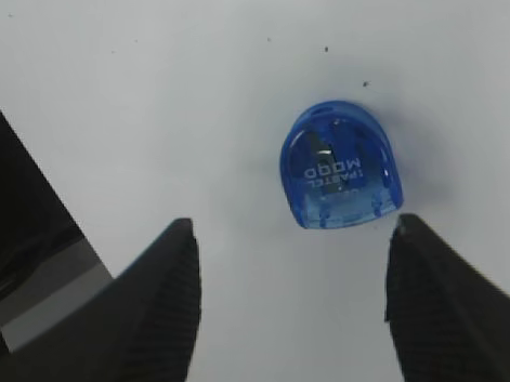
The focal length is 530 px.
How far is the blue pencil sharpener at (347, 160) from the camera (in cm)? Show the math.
Physical size: about 3.6 cm
Endpoints: (282, 179), (390, 149)
Size in pixels = sqrt((390 - 282)^2 + (179 - 149)^2) = 112 px
Depth = focal length * physical size / size in pixels = 530 * 3.6 / 112 = 17.0 cm
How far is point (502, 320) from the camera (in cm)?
7.7
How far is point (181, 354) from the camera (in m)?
0.102
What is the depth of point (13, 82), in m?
0.196
